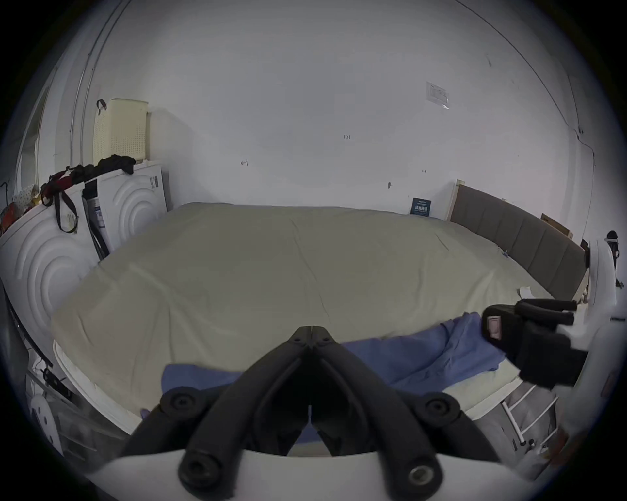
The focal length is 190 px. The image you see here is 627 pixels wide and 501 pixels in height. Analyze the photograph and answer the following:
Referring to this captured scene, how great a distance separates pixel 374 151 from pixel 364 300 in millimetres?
1040

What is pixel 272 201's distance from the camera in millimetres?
1180

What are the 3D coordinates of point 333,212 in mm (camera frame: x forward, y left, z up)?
(1033, -111, 220)

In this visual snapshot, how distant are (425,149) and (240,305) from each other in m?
1.447

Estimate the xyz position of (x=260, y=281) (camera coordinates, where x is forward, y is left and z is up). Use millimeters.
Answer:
(455, 135, -77)

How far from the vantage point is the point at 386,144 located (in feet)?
3.404

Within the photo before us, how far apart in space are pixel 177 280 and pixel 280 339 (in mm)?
336

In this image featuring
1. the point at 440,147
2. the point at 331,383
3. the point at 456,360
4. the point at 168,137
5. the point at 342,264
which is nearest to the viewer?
the point at 331,383

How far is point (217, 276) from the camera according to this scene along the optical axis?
450 mm

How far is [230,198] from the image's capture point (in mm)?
1149

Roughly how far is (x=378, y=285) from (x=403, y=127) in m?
1.141

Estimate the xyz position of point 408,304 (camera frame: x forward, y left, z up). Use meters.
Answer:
(0.413, -0.235, -0.134)

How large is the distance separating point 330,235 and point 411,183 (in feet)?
2.908

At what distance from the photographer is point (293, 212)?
3.215 ft

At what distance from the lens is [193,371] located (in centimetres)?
21.9

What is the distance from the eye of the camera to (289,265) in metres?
0.523

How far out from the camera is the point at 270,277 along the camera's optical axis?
471mm

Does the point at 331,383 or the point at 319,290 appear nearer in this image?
the point at 331,383

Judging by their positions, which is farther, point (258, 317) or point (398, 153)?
point (398, 153)

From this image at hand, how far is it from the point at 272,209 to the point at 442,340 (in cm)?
96.3

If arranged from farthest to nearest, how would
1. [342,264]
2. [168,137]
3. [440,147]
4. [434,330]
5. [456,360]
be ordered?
[440,147]
[168,137]
[342,264]
[434,330]
[456,360]

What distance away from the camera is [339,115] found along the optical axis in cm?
94.2

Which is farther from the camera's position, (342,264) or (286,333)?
(342,264)
